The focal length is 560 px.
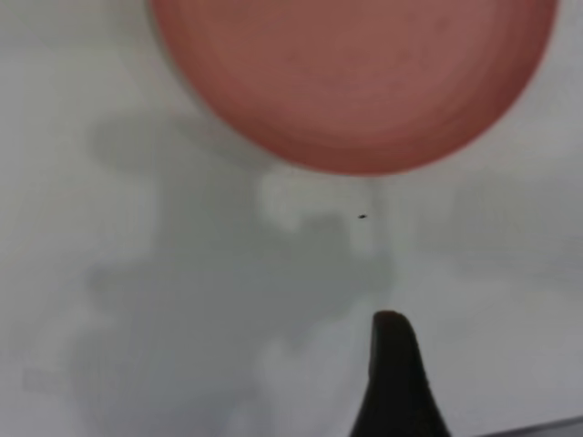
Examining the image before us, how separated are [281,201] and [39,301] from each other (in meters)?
0.13

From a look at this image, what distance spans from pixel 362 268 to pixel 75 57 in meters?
0.18

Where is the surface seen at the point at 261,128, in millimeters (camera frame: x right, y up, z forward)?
(-18, 49, 282)

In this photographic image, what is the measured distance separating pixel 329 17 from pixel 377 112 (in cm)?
5.3

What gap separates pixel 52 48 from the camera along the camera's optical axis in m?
0.27

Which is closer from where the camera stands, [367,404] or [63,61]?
[367,404]

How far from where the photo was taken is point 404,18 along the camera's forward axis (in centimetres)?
29.0

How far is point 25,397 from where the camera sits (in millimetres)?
285

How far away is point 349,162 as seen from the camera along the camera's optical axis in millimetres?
290

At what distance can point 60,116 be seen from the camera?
272 millimetres

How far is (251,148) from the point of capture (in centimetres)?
28.8

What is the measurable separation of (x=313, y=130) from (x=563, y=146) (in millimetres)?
143

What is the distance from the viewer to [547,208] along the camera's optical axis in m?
0.32

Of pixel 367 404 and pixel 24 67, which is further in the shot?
pixel 24 67

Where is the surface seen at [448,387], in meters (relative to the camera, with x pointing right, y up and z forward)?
(0.086, -0.093, 0.322)

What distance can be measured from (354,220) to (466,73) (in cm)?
9.8

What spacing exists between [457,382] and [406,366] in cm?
24.2

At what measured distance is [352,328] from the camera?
0.31 metres

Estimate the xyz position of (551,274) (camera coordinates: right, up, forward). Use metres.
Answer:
(0.146, -0.028, 0.323)

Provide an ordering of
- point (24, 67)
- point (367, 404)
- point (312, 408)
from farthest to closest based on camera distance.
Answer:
1. point (312, 408)
2. point (24, 67)
3. point (367, 404)

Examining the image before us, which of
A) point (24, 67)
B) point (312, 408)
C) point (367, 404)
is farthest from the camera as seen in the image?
point (312, 408)

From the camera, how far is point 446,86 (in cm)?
29.7
